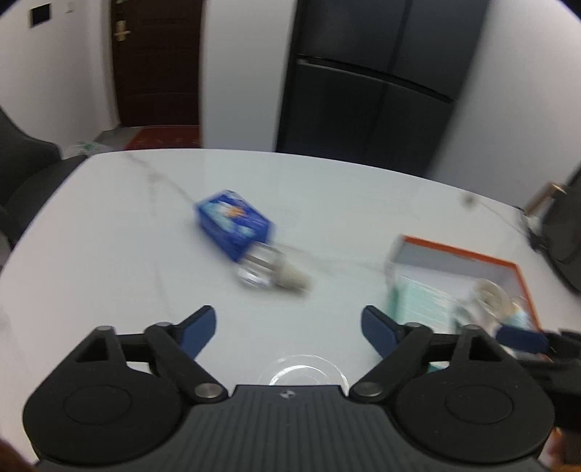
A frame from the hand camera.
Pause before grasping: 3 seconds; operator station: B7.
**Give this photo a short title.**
Robot gripper over a white table

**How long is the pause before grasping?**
3 seconds

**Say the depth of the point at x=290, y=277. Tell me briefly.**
The point at x=290, y=277 sits about 279 millimeters away.

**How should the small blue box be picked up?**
Grip it gently by opposite sides

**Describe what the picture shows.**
A black gripper with blue parts reaches over a white table holding a small blue box, a small pale object and a red-rimmed tray of items, with a dark door and a black chair in the background.

